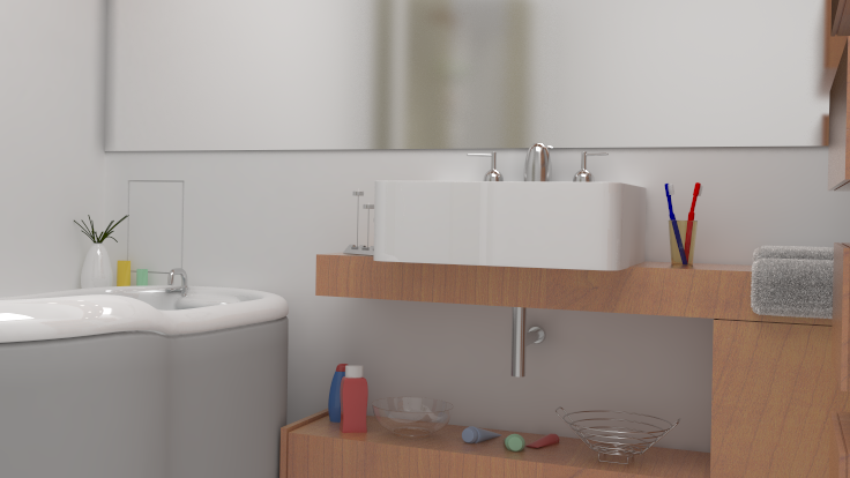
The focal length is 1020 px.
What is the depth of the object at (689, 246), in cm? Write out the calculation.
Endpoints: (679, 219), (679, 267)
True span: about 13.2 cm
Apparent span = 267 - 219 = 48 px
Depth = focal length * true span / apparent span = 1020 * 13.2 / 48 = 280.5 cm
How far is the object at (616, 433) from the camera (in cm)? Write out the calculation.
Endpoints: (555, 411), (676, 425)
True span: about 33.8 cm
Apparent span = sqrt((676 - 555)^2 + (425 - 411)^2) = 122 px
Depth = focal length * true span / apparent span = 1020 * 33.8 / 122 = 282.6 cm
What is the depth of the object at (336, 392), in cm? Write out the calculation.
Endpoints: (338, 364), (333, 422)
True span: about 18.6 cm
Apparent span = sqrt((338 - 333)^2 + (422 - 364)^2) = 58 px
Depth = focal length * true span / apparent span = 1020 * 18.6 / 58 = 327.1 cm
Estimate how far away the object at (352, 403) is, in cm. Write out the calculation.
Endpoints: (355, 365), (354, 433)
True span: about 20.9 cm
Apparent span = sqrt((355 - 354)^2 + (433 - 365)^2) = 68 px
Depth = focal length * true span / apparent span = 1020 * 20.9 / 68 = 313.5 cm
